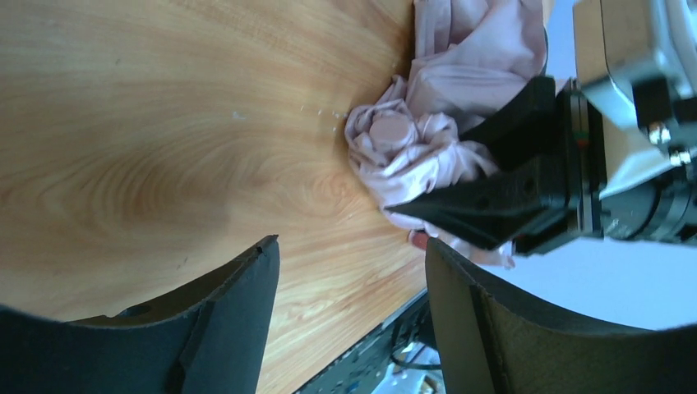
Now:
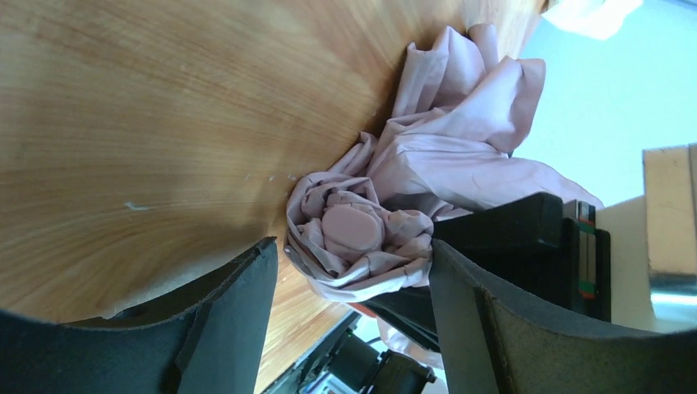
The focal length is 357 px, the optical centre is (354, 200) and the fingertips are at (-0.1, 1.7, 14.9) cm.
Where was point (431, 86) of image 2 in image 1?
[442, 30]
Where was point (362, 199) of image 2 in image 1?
[397, 113]
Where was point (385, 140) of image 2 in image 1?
[413, 75]
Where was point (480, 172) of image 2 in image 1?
[499, 89]
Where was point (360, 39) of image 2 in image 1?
[364, 2]
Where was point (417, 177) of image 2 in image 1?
[442, 95]
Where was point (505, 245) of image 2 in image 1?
[509, 126]
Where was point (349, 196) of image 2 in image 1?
[387, 112]
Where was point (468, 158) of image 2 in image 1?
[490, 82]
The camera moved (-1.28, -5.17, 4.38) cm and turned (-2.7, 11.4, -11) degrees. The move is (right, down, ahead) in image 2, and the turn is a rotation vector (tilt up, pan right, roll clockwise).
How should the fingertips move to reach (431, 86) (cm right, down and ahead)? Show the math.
Match in image 1: (442, 30)
Lens distortion: small
With the camera's turn undone = (442, 30) rotated by (2.7, -11.4, 11) degrees = (402, 29)
Disparity in y = 29 - 86 = -57 px
Pixels from centre = 29 - 200 = -171 px
Depth = (focal length * move down - pixels from centre * move ahead) / disparity = (357 * (-5.17) - (-171) * 4.38) / (-57) = (-1845.69 - (-748.98)) / (-57) = -1096.71 / (-57) = 19.2 cm
Right of the camera = (x - centre x) * depth / focal length = (431 - 354) * 19.2 / 357 = 4.1 cm
Down from the camera = (y - centre y) * depth / focal length = (86 - 200) * 19.2 / 357 = -6.1 cm
From the fingertips = (right, down, depth) - fingertips = (4.1, -6.1, 19.2) - (-0.1, 1.7, 14.9) = (4.2, -7.8, 4.3) cm
Between the fingers? no
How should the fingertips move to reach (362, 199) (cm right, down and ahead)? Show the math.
Match in image 1: (397, 113)
Lens distortion: small
With the camera's turn undone = (397, 113) rotated by (2.7, -11.4, 11) degrees = (344, 99)
Disparity in y = 99 - 199 = -100 px
Pixels from centre = 99 - 200 = -101 px
Depth = (focal length * move down - pixels from centre * move ahead) / disparity = (357 * (-5.17) - (-101) * 4.38) / (-100) = (-1845.69 - (-442.38)) / (-100) = -1403.31 / (-100) = 14.0 cm
Right of the camera = (x - centre x) * depth / focal length = (362 - 354) * 14.0 / 357 = 0.3 cm
Down from the camera = (y - centre y) * depth / focal length = (199 - 200) * 14.0 / 357 = 0.0 cm
From the fingertips = (right, down, depth) - fingertips = (0.3, 0.0, 14.0) - (-0.1, 1.7, 14.9) = (0.4, -1.7, -0.9) cm
Between the fingers? maybe
